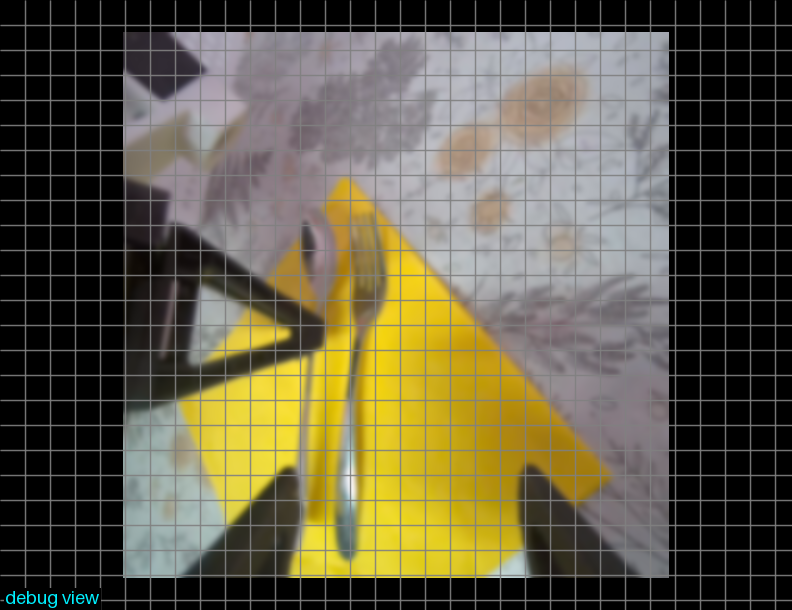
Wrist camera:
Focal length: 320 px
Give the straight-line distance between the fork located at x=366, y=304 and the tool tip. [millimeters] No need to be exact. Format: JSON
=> {"answer_mm": 102}
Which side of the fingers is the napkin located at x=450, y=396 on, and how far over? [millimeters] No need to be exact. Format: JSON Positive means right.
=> {"right_mm": 21}
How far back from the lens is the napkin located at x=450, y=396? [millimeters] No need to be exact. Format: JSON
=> {"answer_mm": 147}
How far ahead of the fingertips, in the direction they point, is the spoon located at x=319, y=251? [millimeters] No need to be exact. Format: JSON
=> {"answer_mm": 103}
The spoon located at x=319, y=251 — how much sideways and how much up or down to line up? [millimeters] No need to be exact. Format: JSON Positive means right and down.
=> {"right_mm": -46, "down_mm": -36}
